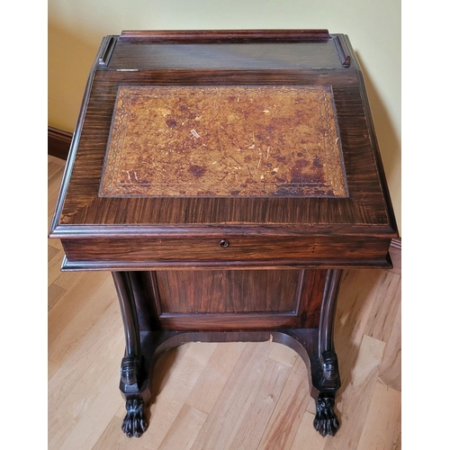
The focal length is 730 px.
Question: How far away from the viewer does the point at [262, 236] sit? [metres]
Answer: That's 1.22 meters.

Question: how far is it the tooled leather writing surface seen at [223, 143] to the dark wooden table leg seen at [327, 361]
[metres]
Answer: ~0.58 meters

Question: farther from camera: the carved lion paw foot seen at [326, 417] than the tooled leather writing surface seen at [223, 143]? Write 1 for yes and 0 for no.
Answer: 1

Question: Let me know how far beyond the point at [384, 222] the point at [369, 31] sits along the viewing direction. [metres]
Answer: Around 0.38 meters deeper.

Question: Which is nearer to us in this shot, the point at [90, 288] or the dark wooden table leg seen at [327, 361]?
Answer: The dark wooden table leg seen at [327, 361], it seems.

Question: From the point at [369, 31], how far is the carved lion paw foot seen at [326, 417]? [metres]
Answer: approx 0.86 meters

